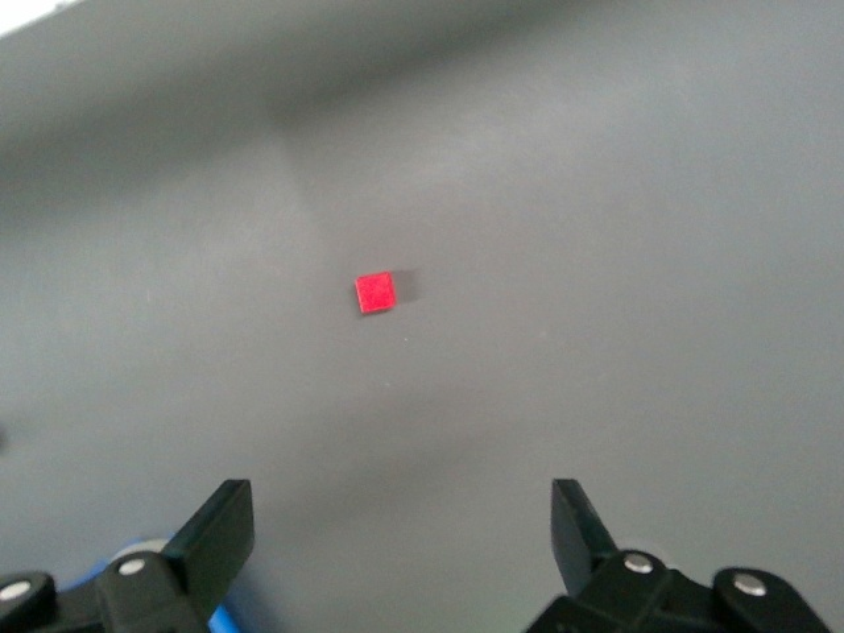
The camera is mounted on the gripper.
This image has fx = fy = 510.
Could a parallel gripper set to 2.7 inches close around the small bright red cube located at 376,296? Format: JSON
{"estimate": true}

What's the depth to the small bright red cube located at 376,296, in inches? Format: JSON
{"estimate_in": 22.5}

